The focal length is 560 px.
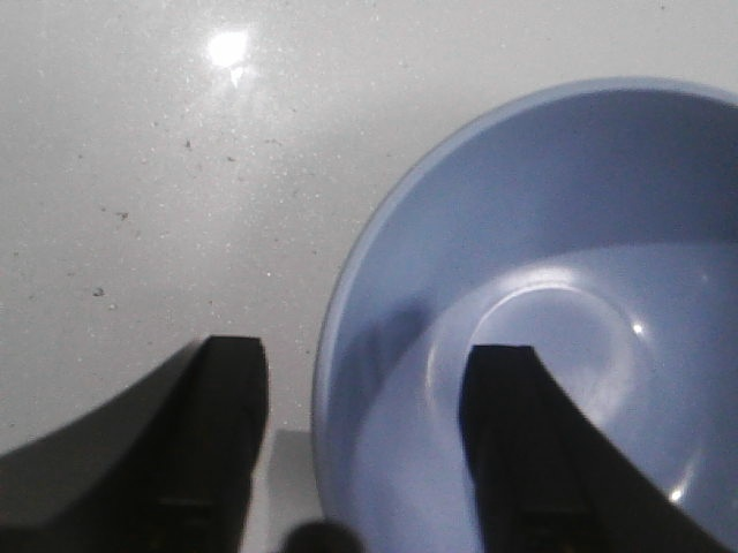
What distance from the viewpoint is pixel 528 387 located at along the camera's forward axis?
98 millimetres

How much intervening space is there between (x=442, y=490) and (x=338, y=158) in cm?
9.9

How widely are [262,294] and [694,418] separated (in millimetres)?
127

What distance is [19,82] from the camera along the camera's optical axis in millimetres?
170

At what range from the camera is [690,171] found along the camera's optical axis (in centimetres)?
14.0

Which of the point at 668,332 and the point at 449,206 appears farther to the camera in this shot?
the point at 668,332

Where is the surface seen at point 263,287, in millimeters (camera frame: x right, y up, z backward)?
(-31, -11, -166)

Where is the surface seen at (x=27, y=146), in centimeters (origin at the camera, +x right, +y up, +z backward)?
(-10.1, 3.1, -16.8)

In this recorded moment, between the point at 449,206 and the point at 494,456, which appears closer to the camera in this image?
the point at 494,456

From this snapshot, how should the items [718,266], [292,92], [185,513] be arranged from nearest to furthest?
[185,513]
[718,266]
[292,92]

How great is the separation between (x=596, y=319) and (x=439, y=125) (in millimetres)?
75

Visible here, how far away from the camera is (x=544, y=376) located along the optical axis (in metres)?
0.102

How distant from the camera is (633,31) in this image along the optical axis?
18.4 centimetres

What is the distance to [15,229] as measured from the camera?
0.538 ft

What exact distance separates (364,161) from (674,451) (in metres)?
0.122

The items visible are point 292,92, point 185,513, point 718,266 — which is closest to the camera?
point 185,513

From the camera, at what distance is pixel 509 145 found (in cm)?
12.7

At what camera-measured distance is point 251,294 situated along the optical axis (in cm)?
16.5

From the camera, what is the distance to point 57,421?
0.516ft

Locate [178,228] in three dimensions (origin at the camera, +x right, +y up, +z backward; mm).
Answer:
(-56, 7, -167)

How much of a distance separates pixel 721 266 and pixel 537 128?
71 millimetres

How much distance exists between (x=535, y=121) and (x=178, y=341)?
0.112 metres

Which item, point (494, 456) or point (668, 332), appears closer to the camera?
point (494, 456)
